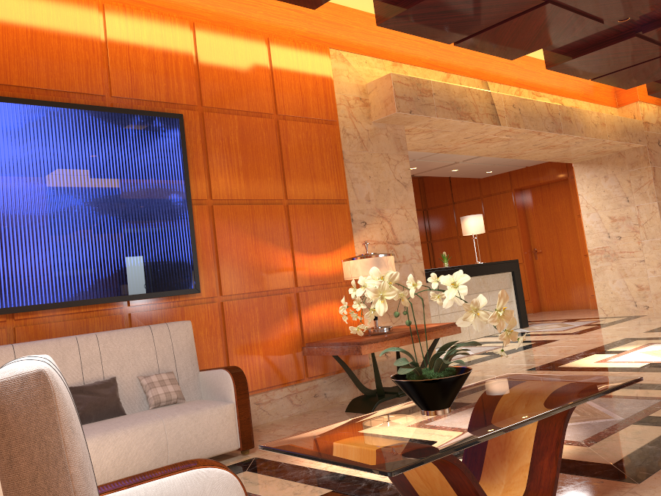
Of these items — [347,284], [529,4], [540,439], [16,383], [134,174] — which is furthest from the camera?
[347,284]

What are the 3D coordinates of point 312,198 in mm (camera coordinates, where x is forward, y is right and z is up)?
(6116, -170, 472)

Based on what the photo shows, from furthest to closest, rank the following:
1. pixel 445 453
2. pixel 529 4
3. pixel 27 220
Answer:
pixel 529 4, pixel 27 220, pixel 445 453

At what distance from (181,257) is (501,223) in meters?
10.6

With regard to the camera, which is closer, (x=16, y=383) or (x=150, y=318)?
(x=16, y=383)

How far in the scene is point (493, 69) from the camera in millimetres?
8581

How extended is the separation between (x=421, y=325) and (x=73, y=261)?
10.3 feet

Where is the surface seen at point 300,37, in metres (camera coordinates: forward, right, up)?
(6.31, -0.30, 2.07)

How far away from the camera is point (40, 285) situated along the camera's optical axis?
4.34 metres

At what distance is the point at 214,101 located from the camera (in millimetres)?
5506

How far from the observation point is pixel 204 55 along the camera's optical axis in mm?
5499

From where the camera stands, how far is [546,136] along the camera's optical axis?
29.1 feet

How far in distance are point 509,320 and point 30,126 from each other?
354 centimetres

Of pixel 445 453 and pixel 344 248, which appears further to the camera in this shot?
pixel 344 248

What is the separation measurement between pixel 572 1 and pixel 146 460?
5.03m

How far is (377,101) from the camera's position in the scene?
6798 mm

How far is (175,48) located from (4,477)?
4.67m

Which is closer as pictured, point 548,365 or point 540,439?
point 540,439

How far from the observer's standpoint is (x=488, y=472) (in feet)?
9.41

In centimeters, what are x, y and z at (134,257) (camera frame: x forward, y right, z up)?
(480, -145, -7)

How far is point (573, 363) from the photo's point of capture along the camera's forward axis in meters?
6.69

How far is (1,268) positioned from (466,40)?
461cm

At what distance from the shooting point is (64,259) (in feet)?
14.6
